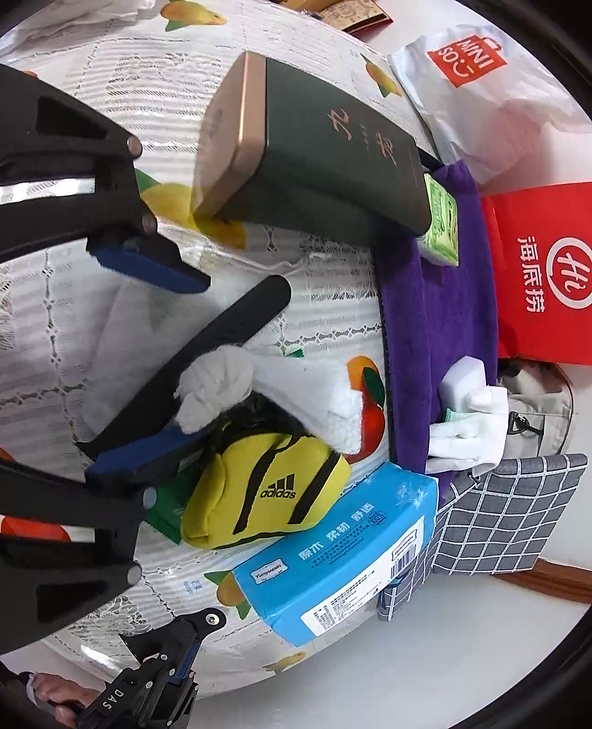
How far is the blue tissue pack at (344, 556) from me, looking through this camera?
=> Around 14 centimeters.
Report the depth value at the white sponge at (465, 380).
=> Around 22 centimeters.
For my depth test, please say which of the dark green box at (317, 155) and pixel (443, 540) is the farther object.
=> Pixel (443, 540).
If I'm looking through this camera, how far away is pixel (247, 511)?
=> Around 12 centimeters.
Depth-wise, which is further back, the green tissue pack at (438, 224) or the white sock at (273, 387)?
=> The green tissue pack.
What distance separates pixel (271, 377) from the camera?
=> Around 11 centimeters.
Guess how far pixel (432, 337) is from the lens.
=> Around 23 centimeters.
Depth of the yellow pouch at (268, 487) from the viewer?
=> Around 13 centimeters.
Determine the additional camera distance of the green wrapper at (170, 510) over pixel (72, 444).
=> Around 2 centimeters.
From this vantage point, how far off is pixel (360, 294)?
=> Around 19 centimeters.
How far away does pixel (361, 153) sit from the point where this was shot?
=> Around 10 centimeters.
